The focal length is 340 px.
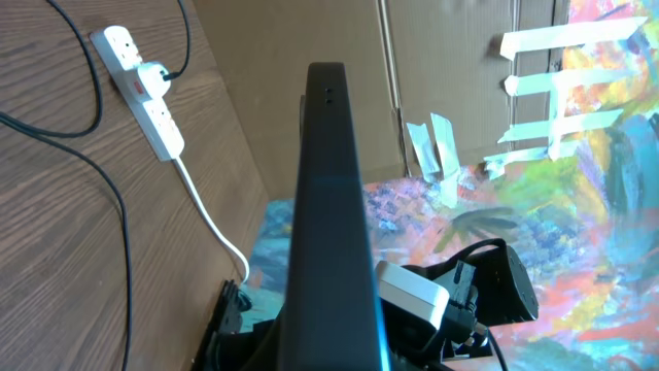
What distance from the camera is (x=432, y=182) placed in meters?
1.051

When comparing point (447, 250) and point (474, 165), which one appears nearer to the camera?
point (474, 165)

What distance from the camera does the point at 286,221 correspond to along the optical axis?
44.96 inches

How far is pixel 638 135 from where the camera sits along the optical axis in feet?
3.139

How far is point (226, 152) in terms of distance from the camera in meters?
0.820

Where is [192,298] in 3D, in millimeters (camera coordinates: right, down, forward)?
(-238, 192, 572)

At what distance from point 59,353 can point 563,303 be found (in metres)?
1.580

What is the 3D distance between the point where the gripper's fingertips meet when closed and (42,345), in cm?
38.0

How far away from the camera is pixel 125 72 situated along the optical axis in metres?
0.473

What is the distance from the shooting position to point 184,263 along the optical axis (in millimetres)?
571

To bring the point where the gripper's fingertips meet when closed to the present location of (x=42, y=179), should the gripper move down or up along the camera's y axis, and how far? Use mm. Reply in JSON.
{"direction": "up", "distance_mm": 41}

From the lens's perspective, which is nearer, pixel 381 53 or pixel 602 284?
pixel 381 53

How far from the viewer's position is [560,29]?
2.669 ft

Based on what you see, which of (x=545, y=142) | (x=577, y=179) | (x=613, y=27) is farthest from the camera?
(x=577, y=179)

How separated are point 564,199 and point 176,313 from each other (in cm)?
115.6

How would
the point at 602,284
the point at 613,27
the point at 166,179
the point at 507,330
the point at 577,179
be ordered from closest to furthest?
the point at 166,179 → the point at 613,27 → the point at 577,179 → the point at 602,284 → the point at 507,330

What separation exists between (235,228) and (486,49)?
0.764 m

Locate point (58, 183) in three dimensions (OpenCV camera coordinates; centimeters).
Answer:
(-30.4, -0.3, 37.0)

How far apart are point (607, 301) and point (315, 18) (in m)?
1.500

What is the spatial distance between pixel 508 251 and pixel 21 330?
1.427ft

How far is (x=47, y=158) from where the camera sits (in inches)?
14.32

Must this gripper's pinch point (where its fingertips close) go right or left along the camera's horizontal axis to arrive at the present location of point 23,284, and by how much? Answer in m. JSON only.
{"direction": "left", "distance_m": 0.293}

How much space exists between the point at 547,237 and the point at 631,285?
17.75 inches

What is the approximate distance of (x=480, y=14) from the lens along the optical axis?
0.801 m

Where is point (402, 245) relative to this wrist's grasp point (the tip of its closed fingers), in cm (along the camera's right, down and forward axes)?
(25.4, 17.7, 108.8)

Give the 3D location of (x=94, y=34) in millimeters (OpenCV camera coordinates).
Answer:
(-325, -209, 456)
